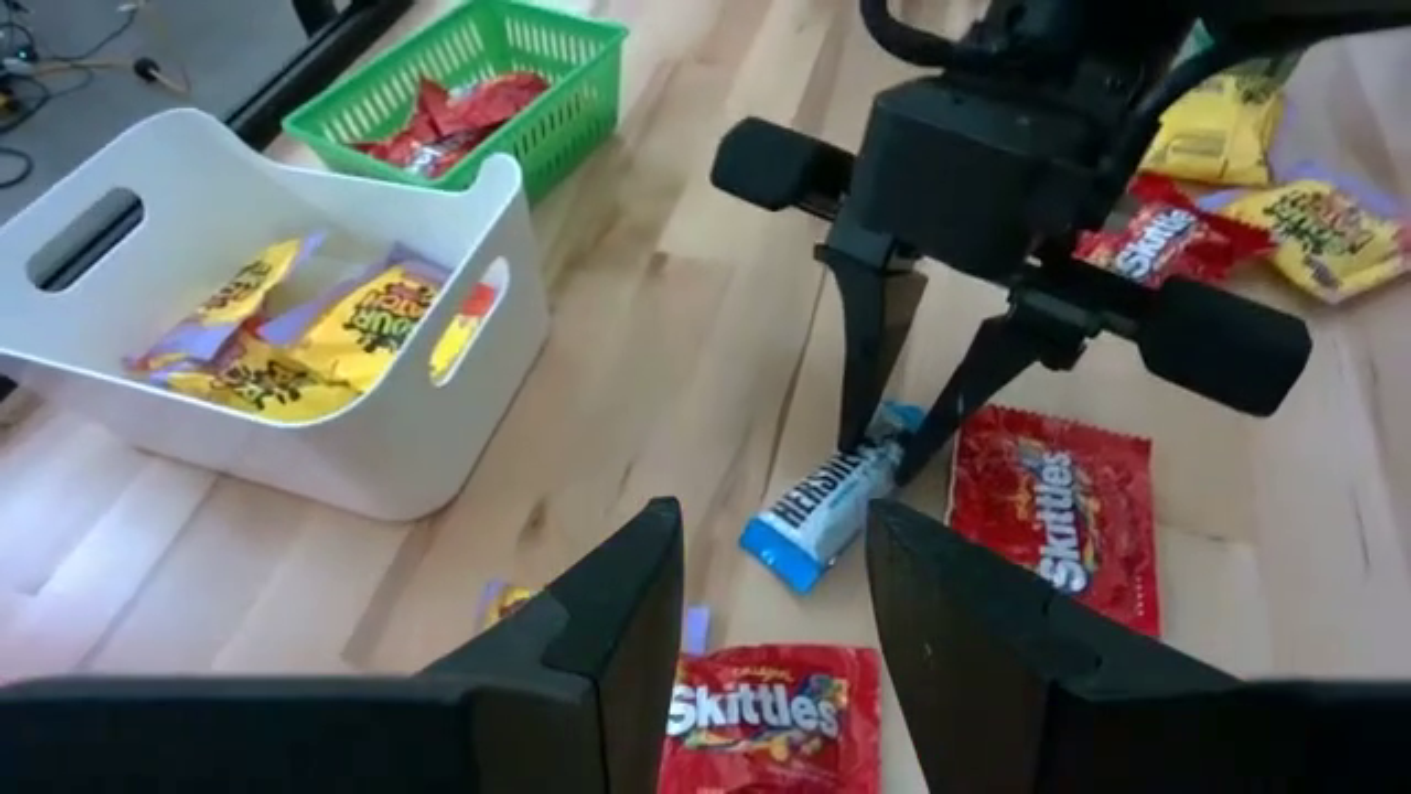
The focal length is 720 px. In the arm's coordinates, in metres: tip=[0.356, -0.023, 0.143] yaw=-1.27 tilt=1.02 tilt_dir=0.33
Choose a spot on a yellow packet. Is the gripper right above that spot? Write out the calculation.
Yellow packet: pixel (1213, 142)
Spot straight below the gripper: (764, 738)
Offset right in the picture ≈ 0.236 m
Offset up in the picture ≈ 0.270 m
Picture right, in the arm's axes = (cos(yaw), sin(yaw)) = (cos(-1.27), sin(-1.27)) = (0.296, -0.955)
Picture up, in the arm's axes = (-sin(yaw), cos(yaw)) = (0.955, 0.296)
Move = offset right × picture right + offset up × picture up = 0.236 × (0.296, -0.955) + 0.270 × (0.955, 0.296) = (0.328, -0.145) m
New position = tip + move = (0.356, -0.023) + (0.328, -0.145) = (0.684, -0.168) m
Length of the move = √(0.328² + (-0.145)²) = 0.359 m
Lined up (within 0.02 m)? 0.359 ≥ 0.02, so no
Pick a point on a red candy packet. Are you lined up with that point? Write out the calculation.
Red candy packet: pixel (1050, 475)
Spot straight below the gripper: (764, 738)
Offset right in the picture ≈ 0.112 m
Offset up in the picture ≈ 0.093 m
Picture right, in the arm's axes = (cos(yaw), sin(yaw)) = (cos(-1.27), sin(-1.27)) = (0.296, -0.955)
Picture up, in the arm's axes = (-sin(yaw), cos(yaw)) = (0.955, 0.296)
Move = offset right × picture right + offset up × picture up = 0.112 × (0.296, -0.955) + 0.093 × (0.955, 0.296) = (0.122, -0.079) m
New position = tip + move = (0.356, -0.023) + (0.122, -0.079) = (0.478, -0.102) m
Length of the move = √(0.122² + (-0.079)²) = 0.145 m
Lined up (within 0.02 m)? 0.145 ≥ 0.02, so no
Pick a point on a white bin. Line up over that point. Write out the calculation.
White bin: pixel (380, 459)
Spot straight below the gripper: (764, 738)
Offset right in the picture ≈ -0.127 m
Offset up in the picture ≈ 0.082 m
Picture right, in the arm's axes = (cos(yaw), sin(yaw)) = (cos(-1.27), sin(-1.27)) = (0.296, -0.955)
Picture up, in the arm's axes = (-sin(yaw), cos(yaw)) = (0.955, 0.296)
Move = offset right × picture right + offset up × picture up = -0.127 × (0.296, -0.955) + 0.082 × (0.955, 0.296) = (0.041, 0.146) m
New position = tip + move = (0.356, -0.023) + (0.041, 0.146) = (0.397, 0.123) m
Length of the move = √(0.041² + 0.146²) = 0.152 m
Lined up already (within 0.02 m)? 0.152 ≥ 0.02, so no
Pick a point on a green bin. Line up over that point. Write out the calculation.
Green bin: pixel (497, 36)
Spot straight below the gripper: (764, 738)
Offset right in the picture ≈ -0.145 m
Offset up in the picture ≈ 0.389 m
Picture right, in the arm's axes = (cos(yaw), sin(yaw)) = (cos(-1.27), sin(-1.27)) = (0.296, -0.955)
Picture up, in the arm's axes = (-sin(yaw), cos(yaw)) = (0.955, 0.296)
Move = offset right × picture right + offset up × picture up = -0.145 × (0.296, -0.955) + 0.389 × (0.955, 0.296) = (0.329, 0.254) m
New position = tip + move = (0.356, -0.023) + (0.329, 0.254) = (0.685, 0.231) m
Length of the move = √(0.329² + 0.254²) = 0.416 m
Lined up already (within 0.02 m)? 0.416 ≥ 0.02, so no
